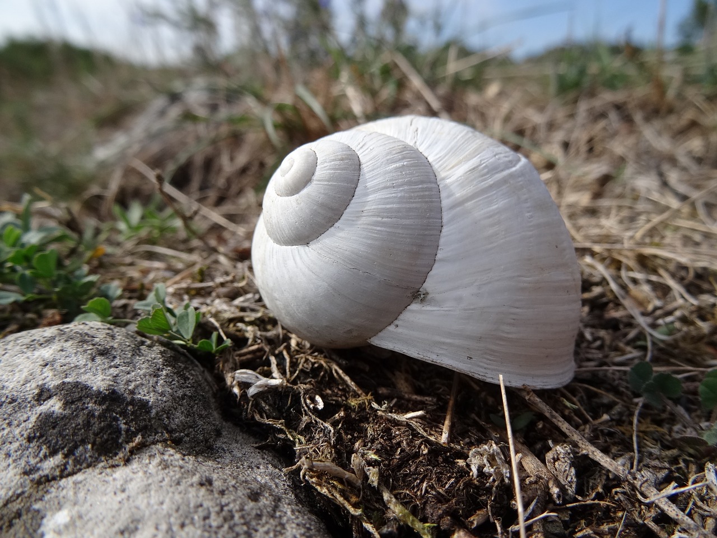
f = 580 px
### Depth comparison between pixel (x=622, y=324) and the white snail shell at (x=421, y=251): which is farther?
Of pixel (x=622, y=324) and the white snail shell at (x=421, y=251), the one farther from the camera is pixel (x=622, y=324).

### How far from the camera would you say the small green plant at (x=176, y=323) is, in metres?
The z-distance from the camera to the small green plant at (x=176, y=323) is 0.076 m.

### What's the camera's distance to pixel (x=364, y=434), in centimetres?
The depth of pixel (x=364, y=434) is 6.8 cm.

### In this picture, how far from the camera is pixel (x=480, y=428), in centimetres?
From the viewpoint of this photo, pixel (x=480, y=428) is 7.1 cm away.

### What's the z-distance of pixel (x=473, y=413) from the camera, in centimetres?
The depth of pixel (x=473, y=413) is 7.3 cm.

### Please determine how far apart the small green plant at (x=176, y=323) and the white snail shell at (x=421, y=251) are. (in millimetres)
A straight line from the small green plant at (x=176, y=323) to the white snail shell at (x=421, y=251) would be 33 mm long.

